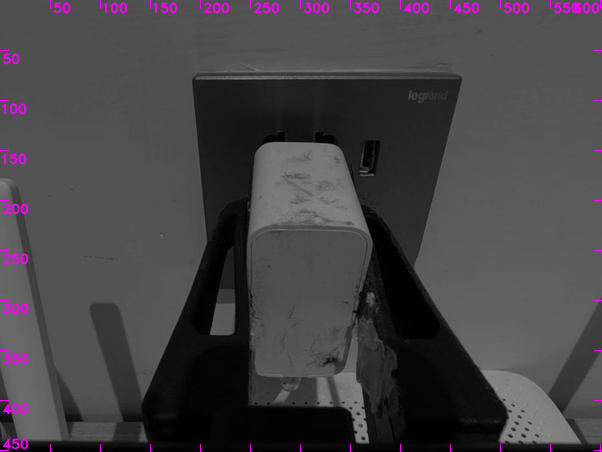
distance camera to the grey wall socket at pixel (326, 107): 5 inches
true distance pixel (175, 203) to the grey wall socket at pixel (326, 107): 3 inches
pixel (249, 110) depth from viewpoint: 5 inches
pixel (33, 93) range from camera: 5 inches
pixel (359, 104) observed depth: 5 inches
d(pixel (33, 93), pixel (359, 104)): 4 inches
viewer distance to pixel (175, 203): 6 inches
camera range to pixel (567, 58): 6 inches
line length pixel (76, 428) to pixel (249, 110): 8 inches
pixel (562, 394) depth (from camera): 9 inches
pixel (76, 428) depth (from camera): 9 inches
